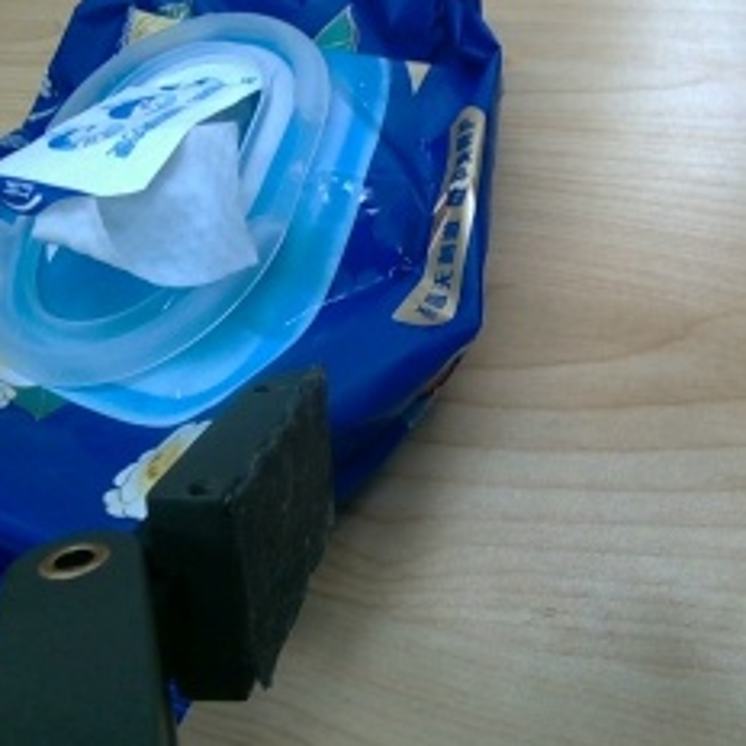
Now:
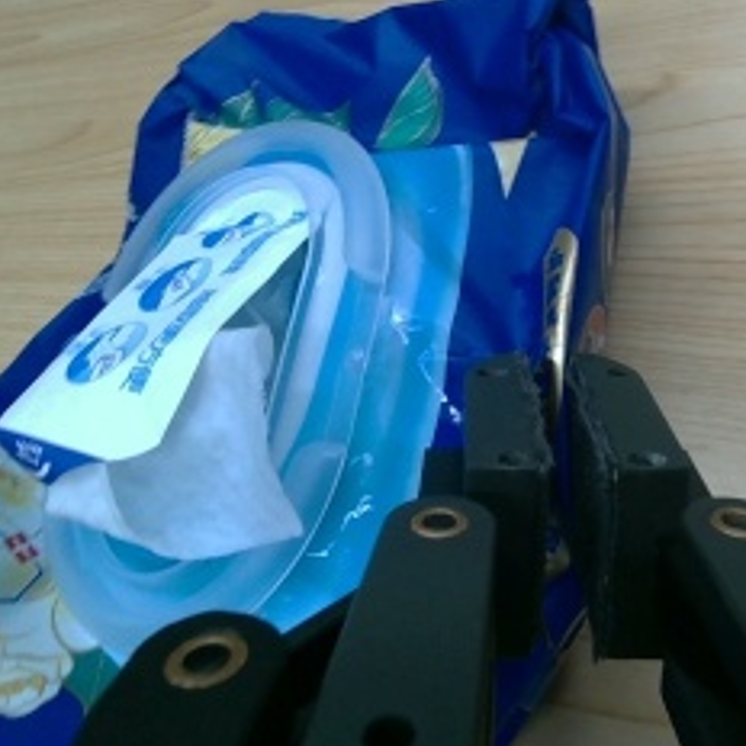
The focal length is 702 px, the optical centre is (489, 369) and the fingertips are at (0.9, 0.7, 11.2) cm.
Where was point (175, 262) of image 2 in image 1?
[137, 96]
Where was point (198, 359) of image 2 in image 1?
[178, 140]
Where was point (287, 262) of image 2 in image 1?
[244, 100]
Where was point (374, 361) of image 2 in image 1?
[311, 175]
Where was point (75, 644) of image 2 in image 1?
[14, 383]
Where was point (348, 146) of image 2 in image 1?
[294, 34]
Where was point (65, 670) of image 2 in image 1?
[10, 395]
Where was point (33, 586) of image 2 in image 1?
out of view
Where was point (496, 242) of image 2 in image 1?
[407, 119]
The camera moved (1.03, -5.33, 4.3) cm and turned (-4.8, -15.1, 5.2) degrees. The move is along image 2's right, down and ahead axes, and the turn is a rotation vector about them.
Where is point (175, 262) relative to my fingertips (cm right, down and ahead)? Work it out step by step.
In image 1: (137, 96)
Lens distortion: small
Without the rotation = (137, 96) rotated by (4.8, 15.1, -5.2) degrees = (315, 79)
Parallax in y = 79 - 262 = -183 px
Pixels from centre = 79 - 369 = -290 px
Depth = (focal length × move down - pixels from centre × move ahead) / parallax = (702 × (-5.33) - (-290) × 4.3) / (-183) = (-3741.66 - (-1247)) / (-183) = -2494.66 / (-183) = 13.6 cm
Right of the camera = (x - centre x) × depth / focal length = (175 - 489) × 13.6 / 702 = -6.1 cm
Down from the camera = (y - centre y) × depth / focal length = (262 - 369) × 13.6 / 702 = -2.1 cm
Offset = (right, down, depth) - fingertips = (-6.1, -2.1, 13.6) - (0.9, 0.7, 11.2) = (-7.0, -2.8, 2.4) cm
Would closing now pinch that exact spot? no
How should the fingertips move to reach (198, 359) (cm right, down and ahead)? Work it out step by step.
In image 1: (178, 140)
Lens distortion: small
Without the rotation = (178, 140) rotated by (4.8, 15.1, -5.2) degrees = (354, 114)
Parallax in y = 114 - 359 = -245 px
Pixels from centre = 114 - 369 = -255 px
Depth = (focal length × move down - pixels from centre × move ahead) / parallax = (702 × (-5.33) - (-255) × 4.3) / (-245) = (-3741.66 - (-1096.5)) / (-245) = -2645.16 / (-245) = 10.8 cm
Right of the camera = (x - centre x) × depth / focal length = (198 - 489) × 10.8 / 702 = -4.5 cm
Down from the camera = (y - centre y) × depth / focal length = (359 - 369) × 10.8 / 702 = -0.2 cm
Offset = (right, down, depth) - fingertips = (-4.5, -0.2, 10.8) - (0.9, 0.7, 11.2) = (-5.4, -0.9, -0.4) cm
Would closing now pinch that exact spot? no
